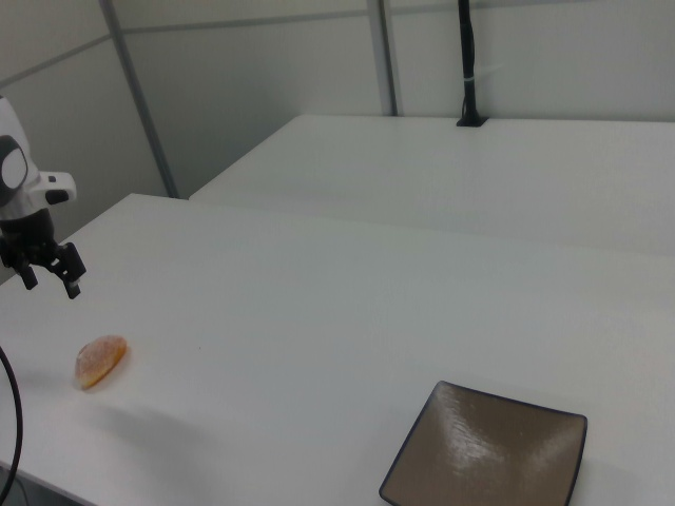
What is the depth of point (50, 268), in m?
1.045
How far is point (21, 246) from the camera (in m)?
1.008
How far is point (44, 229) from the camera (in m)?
1.017
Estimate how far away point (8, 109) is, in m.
0.921
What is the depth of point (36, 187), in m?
0.975
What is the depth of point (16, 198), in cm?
95.9
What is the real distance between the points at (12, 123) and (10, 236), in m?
0.183
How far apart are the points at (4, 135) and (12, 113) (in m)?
0.045
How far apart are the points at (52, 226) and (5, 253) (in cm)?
11.0
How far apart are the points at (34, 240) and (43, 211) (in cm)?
4.9
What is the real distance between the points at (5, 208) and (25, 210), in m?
0.027
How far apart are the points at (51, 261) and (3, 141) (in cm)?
23.7
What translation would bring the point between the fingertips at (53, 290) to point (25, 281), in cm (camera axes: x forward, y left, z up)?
-0.4, 4.5, 1.5
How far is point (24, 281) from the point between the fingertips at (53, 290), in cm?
5.0
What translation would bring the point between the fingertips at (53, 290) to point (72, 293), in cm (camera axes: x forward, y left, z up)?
-2.6, -4.4, -0.4
